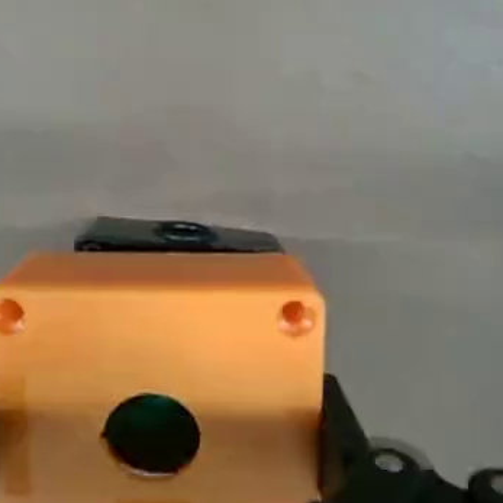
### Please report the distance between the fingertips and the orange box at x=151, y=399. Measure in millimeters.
30 millimeters

